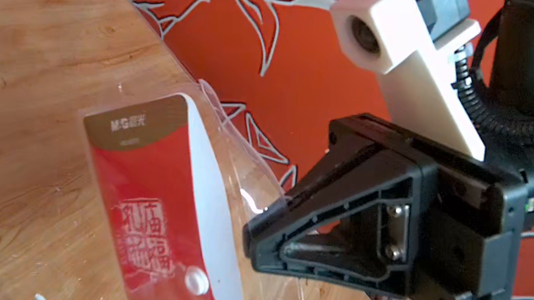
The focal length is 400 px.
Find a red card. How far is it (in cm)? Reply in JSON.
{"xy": [155, 165], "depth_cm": 17.4}
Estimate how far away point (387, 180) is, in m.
0.177
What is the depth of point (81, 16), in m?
0.581
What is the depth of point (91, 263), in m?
0.369
